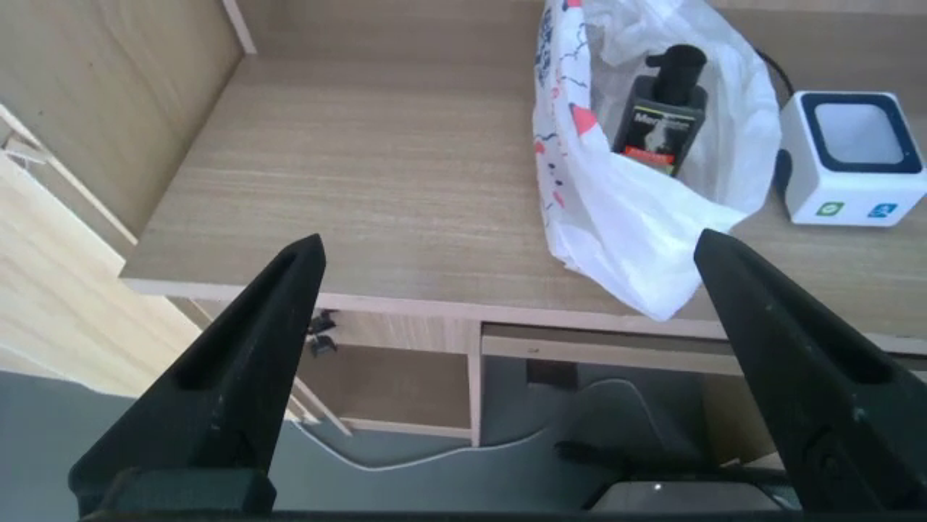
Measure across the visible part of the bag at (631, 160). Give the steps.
Actual size: about 18.7 cm
Edges: (536, 160), (774, 160)
Apparent size = 774 - 536 = 238 px
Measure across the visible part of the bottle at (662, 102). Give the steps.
Actual size: about 6.0 cm
Edges: (632, 90), (703, 119)
Apparent size = sqrt((703 - 632)^2 + (119 - 90)^2) = 77 px
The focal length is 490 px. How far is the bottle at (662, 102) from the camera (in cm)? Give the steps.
Depth = focal length * actual size / apparent size = 490 * 6.0 / 77 = 38.2 cm
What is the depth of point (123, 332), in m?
0.647
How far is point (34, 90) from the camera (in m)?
0.357
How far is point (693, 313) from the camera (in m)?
0.391
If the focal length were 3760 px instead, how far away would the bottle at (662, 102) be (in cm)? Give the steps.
Depth = focal length * actual size / apparent size = 3760 * 6.0 / 77 = 293.0 cm
